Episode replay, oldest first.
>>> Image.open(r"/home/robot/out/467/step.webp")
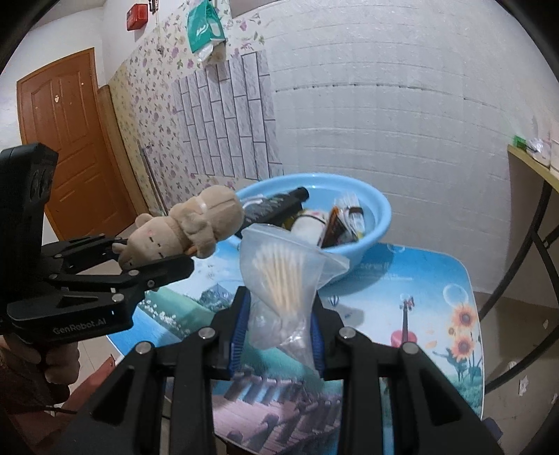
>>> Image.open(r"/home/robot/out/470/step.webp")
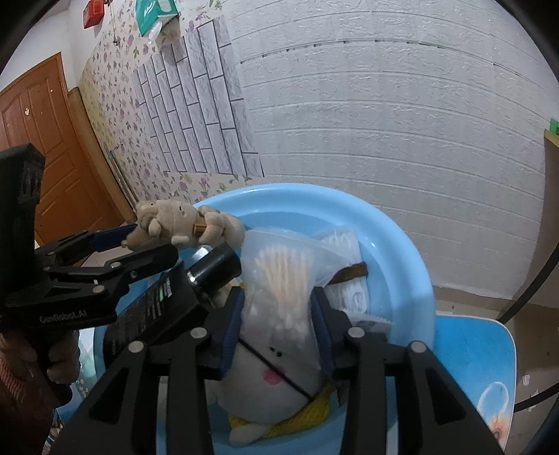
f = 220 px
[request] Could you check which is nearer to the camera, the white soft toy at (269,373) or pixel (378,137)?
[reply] The white soft toy at (269,373).
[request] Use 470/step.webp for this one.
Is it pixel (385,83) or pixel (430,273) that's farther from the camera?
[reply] Pixel (430,273).
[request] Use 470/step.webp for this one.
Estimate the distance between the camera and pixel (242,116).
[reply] ~23.6 in.
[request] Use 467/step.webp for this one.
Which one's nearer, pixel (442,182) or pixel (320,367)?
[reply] Pixel (320,367).
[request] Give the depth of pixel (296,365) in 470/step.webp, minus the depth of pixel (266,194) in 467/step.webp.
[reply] -11.9 in.
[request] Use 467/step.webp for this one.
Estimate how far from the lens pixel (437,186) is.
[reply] ~22.8 in.
